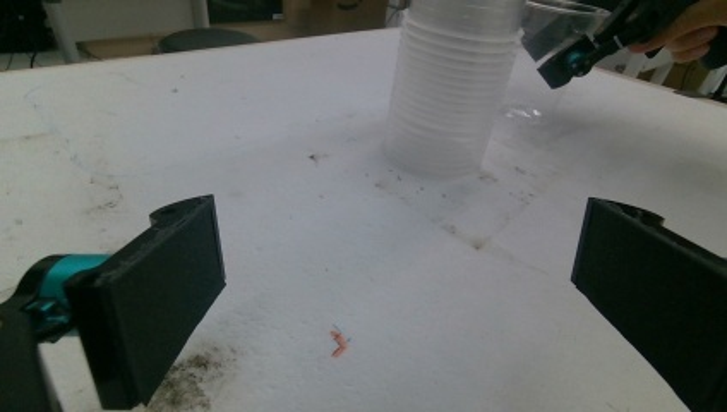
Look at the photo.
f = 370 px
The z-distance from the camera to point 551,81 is 29.5 centimeters.
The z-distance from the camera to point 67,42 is 130.8 centimeters.
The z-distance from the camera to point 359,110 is 32.2 centimeters.
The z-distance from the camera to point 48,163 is 20.3 centimeters.
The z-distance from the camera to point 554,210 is 22.8 centimeters.
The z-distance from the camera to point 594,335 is 15.3 centimeters.
